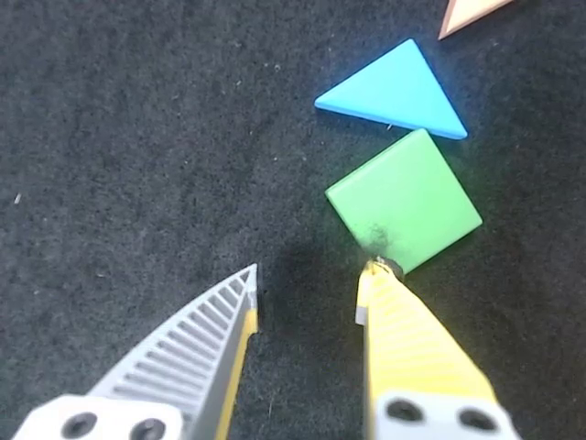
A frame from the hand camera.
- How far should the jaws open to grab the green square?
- The green square is approximately 3.5 cm in width.
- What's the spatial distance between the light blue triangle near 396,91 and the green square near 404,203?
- distance from the light blue triangle near 396,91 to the green square near 404,203 is roughly 3.4 cm
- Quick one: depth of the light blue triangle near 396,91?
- The light blue triangle near 396,91 sits 12.6 cm from the camera.
